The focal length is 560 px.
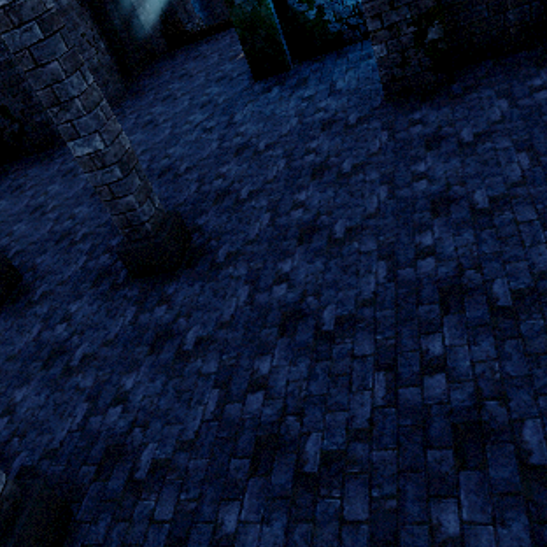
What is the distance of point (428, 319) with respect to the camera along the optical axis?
4.94 m

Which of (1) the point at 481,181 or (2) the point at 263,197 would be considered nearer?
(1) the point at 481,181

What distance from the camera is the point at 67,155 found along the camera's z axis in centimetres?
1321

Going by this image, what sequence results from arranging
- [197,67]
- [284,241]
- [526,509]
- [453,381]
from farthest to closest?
1. [197,67]
2. [284,241]
3. [453,381]
4. [526,509]

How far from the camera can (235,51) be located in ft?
49.2

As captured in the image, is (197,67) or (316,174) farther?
(197,67)

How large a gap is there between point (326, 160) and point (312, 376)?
4.05 metres

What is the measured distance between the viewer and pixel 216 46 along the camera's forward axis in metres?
16.4

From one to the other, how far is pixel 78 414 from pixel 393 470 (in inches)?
127

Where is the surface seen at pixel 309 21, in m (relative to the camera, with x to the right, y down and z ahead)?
(0.66, -5.04, 11.60)

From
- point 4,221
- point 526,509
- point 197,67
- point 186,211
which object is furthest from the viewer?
point 197,67

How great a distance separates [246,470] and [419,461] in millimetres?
1298

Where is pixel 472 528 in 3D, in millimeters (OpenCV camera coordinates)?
(1184, 1545, 3438)

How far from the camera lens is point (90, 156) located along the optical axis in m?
6.30

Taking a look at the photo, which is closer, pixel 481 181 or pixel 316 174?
pixel 481 181

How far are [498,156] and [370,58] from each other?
504cm

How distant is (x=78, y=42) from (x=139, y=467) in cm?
1267

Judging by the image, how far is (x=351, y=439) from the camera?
422 centimetres

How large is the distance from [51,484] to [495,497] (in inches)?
144

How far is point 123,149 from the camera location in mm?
6461

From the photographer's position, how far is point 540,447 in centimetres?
371

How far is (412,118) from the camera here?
8126mm

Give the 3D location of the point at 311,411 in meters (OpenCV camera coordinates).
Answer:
(0.29, 1.13, 4.56)
